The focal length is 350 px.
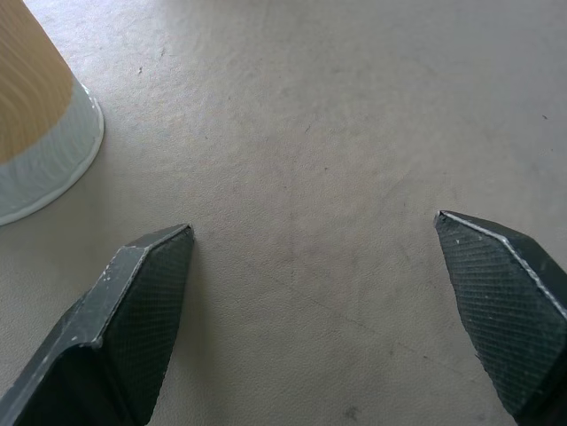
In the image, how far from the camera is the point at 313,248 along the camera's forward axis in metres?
0.105

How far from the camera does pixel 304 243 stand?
10.6 centimetres

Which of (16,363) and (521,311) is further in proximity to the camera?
(16,363)

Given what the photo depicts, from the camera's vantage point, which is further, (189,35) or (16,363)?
(189,35)

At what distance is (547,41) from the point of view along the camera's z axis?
0.158 metres

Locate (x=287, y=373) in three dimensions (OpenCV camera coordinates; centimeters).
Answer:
(0.1, 4.0, 8.8)

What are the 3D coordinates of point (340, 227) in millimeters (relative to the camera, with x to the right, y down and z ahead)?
(17, 4, 109)

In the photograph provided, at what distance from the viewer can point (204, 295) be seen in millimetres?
98

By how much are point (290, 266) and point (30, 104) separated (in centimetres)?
9.0

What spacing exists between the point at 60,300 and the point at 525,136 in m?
0.165

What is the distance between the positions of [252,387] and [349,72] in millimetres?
123

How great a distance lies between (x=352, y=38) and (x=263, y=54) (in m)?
0.041

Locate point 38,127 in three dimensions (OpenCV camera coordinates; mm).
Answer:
(-74, -26, 103)

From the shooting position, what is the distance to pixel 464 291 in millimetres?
86

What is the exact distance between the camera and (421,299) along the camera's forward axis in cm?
9.8

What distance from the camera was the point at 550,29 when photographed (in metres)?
0.163

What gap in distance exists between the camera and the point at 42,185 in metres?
0.109

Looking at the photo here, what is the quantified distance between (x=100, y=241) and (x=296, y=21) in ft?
0.422

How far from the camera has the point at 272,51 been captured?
0.494ft

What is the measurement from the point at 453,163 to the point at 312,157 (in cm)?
5.0

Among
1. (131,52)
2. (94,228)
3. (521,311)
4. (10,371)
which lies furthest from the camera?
(131,52)

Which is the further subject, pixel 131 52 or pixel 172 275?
pixel 131 52

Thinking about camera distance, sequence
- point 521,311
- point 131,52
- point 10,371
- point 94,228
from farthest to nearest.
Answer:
point 131,52 → point 94,228 → point 10,371 → point 521,311
